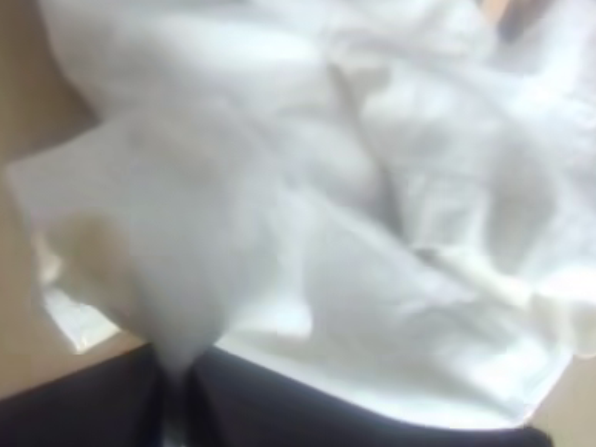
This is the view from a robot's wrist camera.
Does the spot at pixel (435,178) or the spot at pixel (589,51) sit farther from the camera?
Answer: spot at pixel (589,51)
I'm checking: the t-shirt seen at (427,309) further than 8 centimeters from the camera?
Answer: yes
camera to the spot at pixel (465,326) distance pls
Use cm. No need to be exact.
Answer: 21
